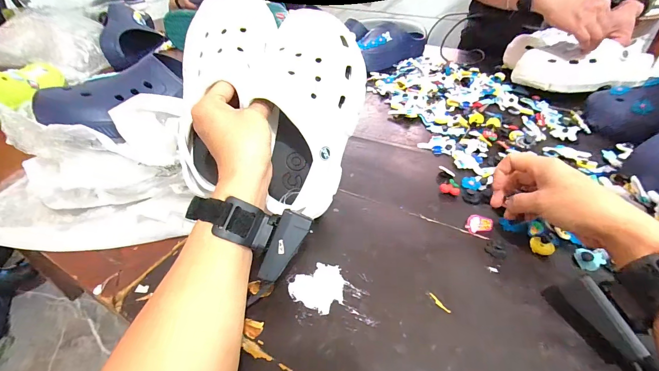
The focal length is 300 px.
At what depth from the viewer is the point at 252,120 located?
0.290m

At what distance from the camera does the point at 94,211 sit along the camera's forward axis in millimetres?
412

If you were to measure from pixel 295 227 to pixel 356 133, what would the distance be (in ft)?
1.024

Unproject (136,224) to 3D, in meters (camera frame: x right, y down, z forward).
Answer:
(-0.235, 0.047, 0.370)

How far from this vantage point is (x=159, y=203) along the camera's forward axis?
0.372 metres

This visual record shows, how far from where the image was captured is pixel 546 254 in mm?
354

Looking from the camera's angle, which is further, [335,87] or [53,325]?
[53,325]

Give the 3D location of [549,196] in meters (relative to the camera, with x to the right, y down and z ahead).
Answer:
(0.221, 0.011, 0.307)

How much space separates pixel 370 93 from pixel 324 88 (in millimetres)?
377

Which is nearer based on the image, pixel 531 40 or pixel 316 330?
pixel 316 330

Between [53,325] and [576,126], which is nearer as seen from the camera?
[576,126]

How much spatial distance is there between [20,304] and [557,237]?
1.718 metres

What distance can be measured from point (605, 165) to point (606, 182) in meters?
0.047

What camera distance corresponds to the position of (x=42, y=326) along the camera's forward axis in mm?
1145

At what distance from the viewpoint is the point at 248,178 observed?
27.3 cm

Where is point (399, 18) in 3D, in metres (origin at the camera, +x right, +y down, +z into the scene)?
(0.345, -0.827, 1.496)

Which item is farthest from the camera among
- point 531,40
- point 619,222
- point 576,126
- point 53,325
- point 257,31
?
point 53,325

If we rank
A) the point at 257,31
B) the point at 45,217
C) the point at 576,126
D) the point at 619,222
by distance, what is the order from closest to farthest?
1. the point at 619,222
2. the point at 257,31
3. the point at 45,217
4. the point at 576,126

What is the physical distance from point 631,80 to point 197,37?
793 mm

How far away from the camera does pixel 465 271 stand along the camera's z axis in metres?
0.338

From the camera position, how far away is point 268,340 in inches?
11.37

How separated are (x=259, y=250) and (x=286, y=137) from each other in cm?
14.2

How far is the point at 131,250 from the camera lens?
37.5 cm
